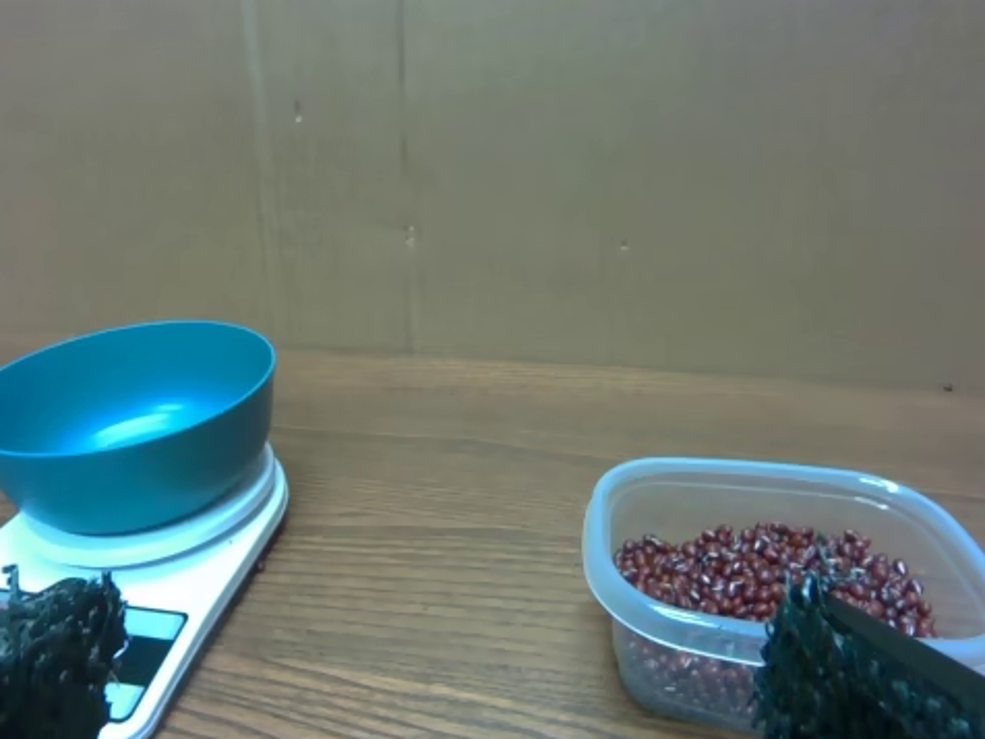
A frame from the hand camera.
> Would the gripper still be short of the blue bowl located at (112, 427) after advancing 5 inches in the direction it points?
yes
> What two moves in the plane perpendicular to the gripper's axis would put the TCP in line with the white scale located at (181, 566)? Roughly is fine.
14 centimeters to the left; 17 centimeters down
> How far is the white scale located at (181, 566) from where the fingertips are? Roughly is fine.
roughly 30 centimeters
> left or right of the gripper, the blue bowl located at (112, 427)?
left
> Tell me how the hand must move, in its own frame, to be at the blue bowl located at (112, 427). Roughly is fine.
22 centimeters to the left; 15 centimeters down; 31 centimeters forward
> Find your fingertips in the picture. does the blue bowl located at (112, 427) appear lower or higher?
higher
